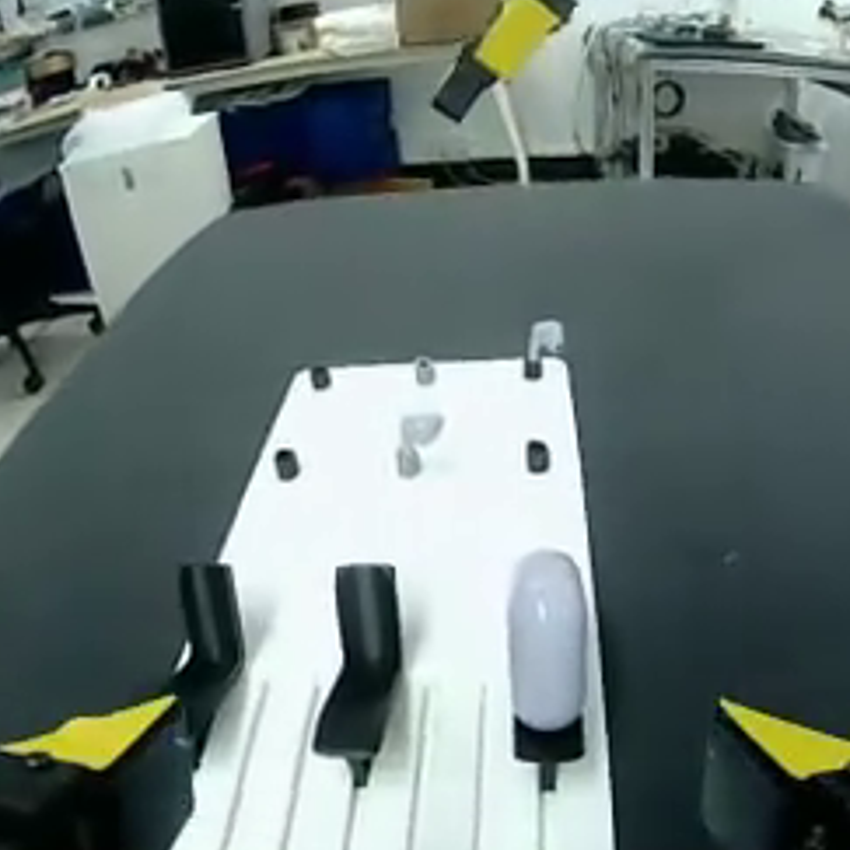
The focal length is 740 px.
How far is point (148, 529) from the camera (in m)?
0.342
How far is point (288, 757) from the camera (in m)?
0.230
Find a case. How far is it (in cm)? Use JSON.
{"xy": [547, 641], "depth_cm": 20.1}
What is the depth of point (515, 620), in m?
0.207
